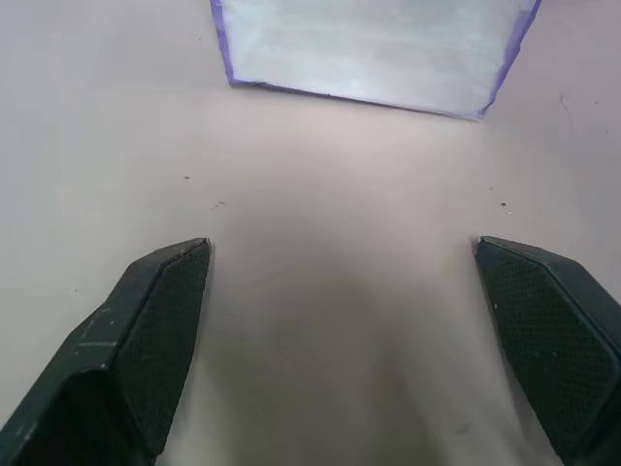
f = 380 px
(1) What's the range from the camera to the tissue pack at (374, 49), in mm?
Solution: 106 mm from the camera.
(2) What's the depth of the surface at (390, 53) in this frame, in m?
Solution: About 0.106 m.
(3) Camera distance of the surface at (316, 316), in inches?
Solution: The depth is 3.6 in.
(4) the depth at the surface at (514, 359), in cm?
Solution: The camera is 7.8 cm from the surface at (514, 359).
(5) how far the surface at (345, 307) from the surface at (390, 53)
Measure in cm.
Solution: Just about 7.1 cm.
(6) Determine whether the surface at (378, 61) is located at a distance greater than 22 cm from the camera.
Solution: no
